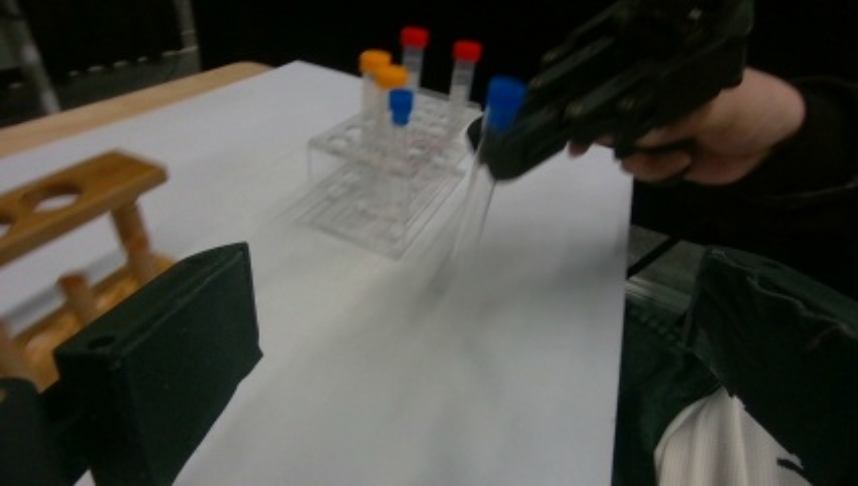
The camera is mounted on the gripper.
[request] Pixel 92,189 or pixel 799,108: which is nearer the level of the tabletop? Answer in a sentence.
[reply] Of pixel 92,189 and pixel 799,108, pixel 92,189 is lower.
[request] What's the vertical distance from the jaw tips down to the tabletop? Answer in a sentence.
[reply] To bring its tips level with the tabletop, the hand must descend 13.6 cm.
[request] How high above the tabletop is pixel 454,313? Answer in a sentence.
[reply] Relative to the tabletop, the height of pixel 454,313 is 0.0 cm.
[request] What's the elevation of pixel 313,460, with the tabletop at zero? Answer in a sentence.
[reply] Relative to the tabletop, the height of pixel 313,460 is 0.0 cm.
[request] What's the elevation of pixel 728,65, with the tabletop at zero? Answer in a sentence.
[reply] Pixel 728,65 is 17.2 cm above the tabletop.
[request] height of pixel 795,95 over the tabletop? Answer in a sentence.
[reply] Pixel 795,95 is 15.5 cm above the tabletop.
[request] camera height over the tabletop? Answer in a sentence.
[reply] The lens's height over the tabletop is 20.9 cm.
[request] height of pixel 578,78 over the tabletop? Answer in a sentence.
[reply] Relative to the tabletop, the height of pixel 578,78 is 14.9 cm.
